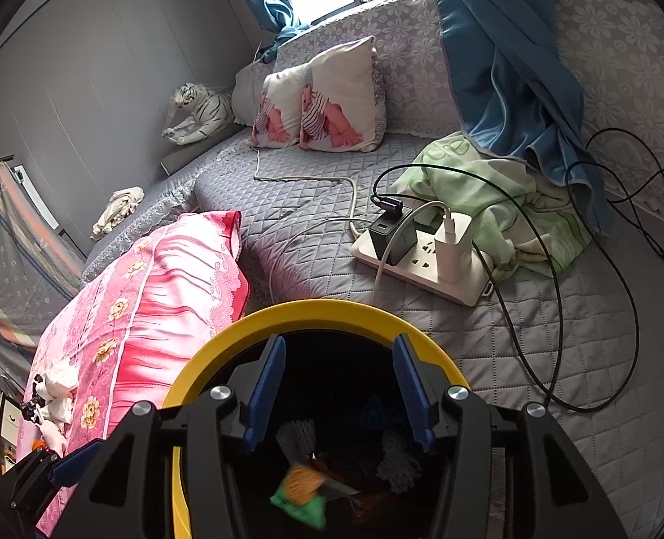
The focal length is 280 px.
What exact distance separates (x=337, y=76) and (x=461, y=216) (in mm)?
688

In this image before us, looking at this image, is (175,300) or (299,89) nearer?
(175,300)

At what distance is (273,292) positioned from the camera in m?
0.519

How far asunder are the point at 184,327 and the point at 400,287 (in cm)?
28.7

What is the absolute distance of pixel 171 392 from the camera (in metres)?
0.215

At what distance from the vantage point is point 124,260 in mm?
436

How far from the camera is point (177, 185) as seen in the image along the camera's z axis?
1.369 m

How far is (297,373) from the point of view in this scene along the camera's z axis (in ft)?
0.855

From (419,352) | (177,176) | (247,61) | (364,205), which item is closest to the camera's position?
(419,352)

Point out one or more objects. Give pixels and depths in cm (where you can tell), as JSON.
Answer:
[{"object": "green cloth", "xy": [498, 193], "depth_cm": 31.6}, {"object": "green snack packet", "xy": [302, 501]}]

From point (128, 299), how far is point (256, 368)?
364mm

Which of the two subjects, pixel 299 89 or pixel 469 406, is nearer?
pixel 469 406

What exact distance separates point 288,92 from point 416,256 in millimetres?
992

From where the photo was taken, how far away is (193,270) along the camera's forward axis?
1.297ft

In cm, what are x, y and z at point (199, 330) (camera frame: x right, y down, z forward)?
(-17.4, 8.0, 32.7)

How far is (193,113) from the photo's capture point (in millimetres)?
1698

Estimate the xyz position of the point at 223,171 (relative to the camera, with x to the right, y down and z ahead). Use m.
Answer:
(-0.480, -0.434, 1.101)

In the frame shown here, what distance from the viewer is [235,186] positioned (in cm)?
87.4
